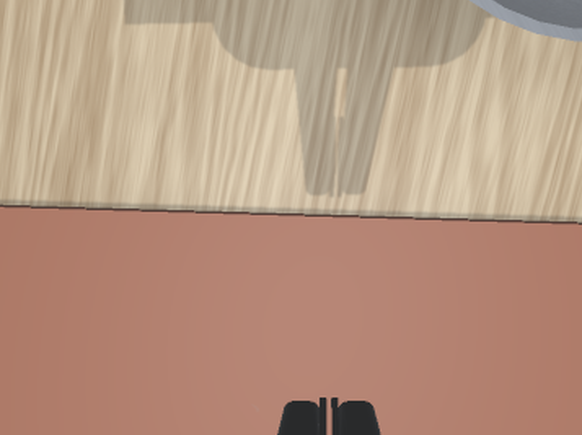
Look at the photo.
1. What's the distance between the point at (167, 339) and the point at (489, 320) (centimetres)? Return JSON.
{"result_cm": 10.1}
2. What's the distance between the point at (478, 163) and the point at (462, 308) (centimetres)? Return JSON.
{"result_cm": 4.5}
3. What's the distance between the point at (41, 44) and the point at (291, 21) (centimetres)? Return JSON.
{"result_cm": 7.3}
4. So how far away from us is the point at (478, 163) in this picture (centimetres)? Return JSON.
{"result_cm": 17.0}
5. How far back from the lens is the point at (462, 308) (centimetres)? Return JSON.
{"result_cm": 17.8}
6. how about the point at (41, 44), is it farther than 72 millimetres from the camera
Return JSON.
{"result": true}
